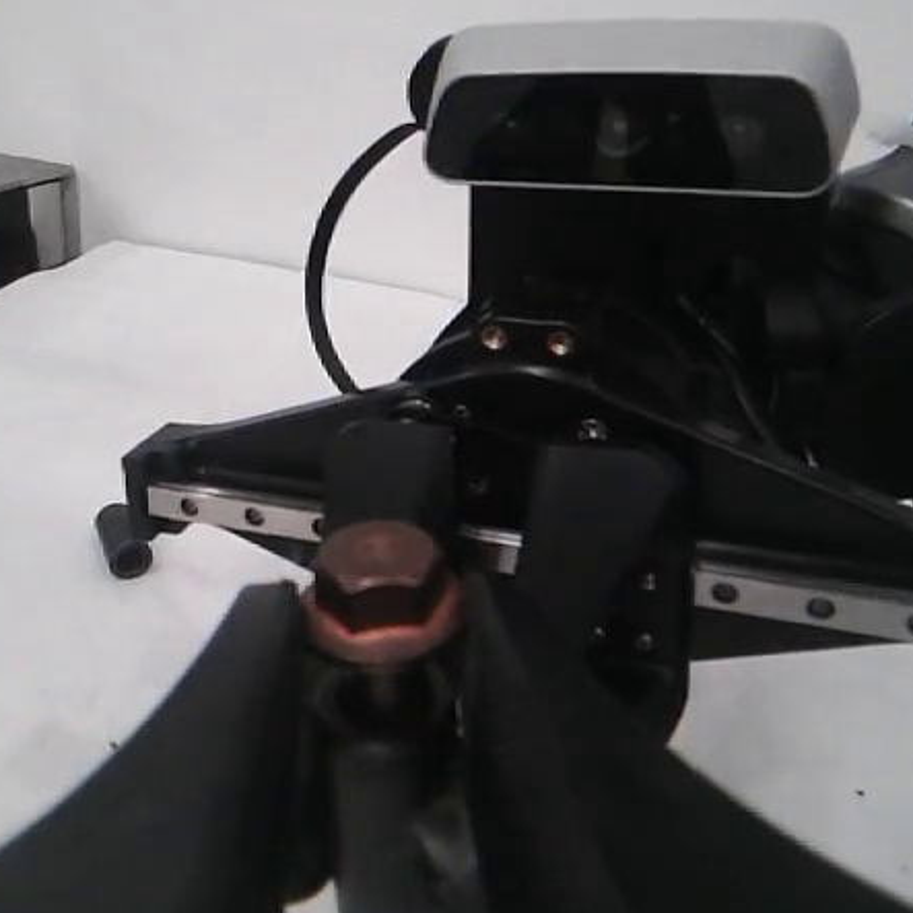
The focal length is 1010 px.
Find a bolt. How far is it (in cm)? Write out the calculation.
Position in the image: (378, 569)
Opposite edges: (313, 583), (444, 565)
Size in pixels = sqrt((444 - 313)^2 + (583 - 565)^2) = 132 px
Actual size: about 1.5 cm
Depth = focal length * actual size / size in pixels = 1010 * 1.5 / 132 = 11.5 cm
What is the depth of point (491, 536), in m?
0.182
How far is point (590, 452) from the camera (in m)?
0.162
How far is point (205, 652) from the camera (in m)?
0.098
